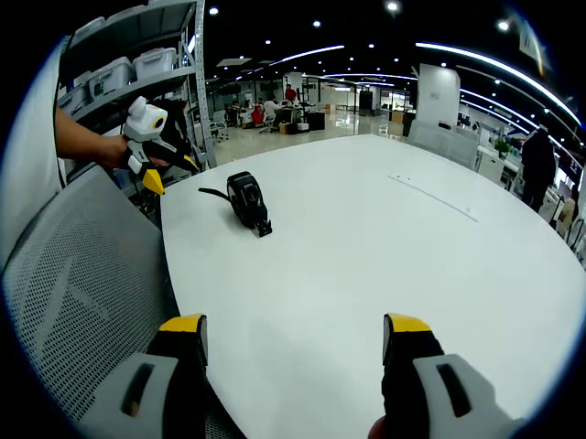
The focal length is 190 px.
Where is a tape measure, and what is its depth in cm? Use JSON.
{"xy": [248, 200], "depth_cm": 31.5}
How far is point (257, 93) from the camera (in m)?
5.000
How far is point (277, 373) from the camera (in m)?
0.148
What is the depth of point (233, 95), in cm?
480.6
